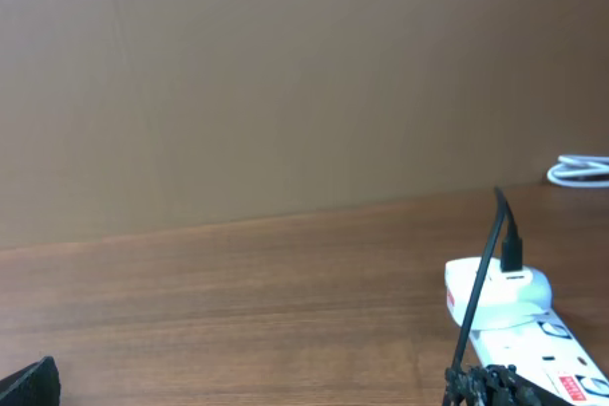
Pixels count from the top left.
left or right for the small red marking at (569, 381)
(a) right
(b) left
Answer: a
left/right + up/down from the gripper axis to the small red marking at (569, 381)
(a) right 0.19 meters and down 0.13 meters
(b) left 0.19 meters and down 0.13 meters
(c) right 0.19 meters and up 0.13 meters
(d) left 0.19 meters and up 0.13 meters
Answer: a
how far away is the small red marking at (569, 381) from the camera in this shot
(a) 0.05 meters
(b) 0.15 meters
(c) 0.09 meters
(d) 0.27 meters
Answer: d
